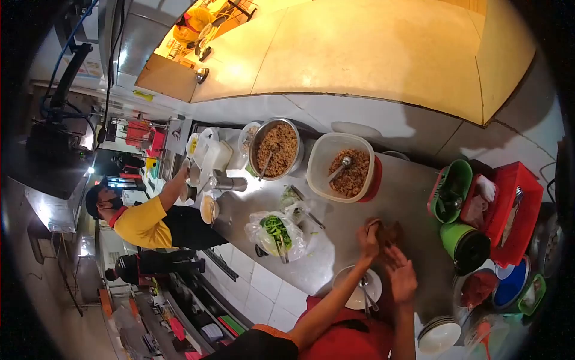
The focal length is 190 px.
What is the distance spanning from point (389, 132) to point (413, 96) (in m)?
0.236

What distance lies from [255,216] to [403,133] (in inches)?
24.72

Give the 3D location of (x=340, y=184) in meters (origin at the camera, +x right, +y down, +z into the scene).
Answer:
(0.158, 0.003, 0.546)

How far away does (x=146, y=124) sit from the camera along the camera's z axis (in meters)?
1.721

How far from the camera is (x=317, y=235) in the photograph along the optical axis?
66.5cm

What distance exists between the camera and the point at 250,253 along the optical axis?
855mm

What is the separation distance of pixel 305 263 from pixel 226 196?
0.566m

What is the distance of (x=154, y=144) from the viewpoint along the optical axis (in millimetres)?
1849

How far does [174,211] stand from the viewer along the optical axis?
2355 mm

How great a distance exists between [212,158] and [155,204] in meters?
0.400

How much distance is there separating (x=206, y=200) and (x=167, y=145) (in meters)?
1.107

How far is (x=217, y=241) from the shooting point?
2428 mm

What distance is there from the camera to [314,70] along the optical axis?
0.363 meters

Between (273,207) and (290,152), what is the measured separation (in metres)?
0.251

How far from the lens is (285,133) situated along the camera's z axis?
68.1 cm

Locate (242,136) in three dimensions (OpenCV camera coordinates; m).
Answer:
(-0.217, -0.219, 0.827)

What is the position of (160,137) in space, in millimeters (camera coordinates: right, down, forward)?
(-1627, -590, 1886)

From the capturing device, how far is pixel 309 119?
0.598 meters
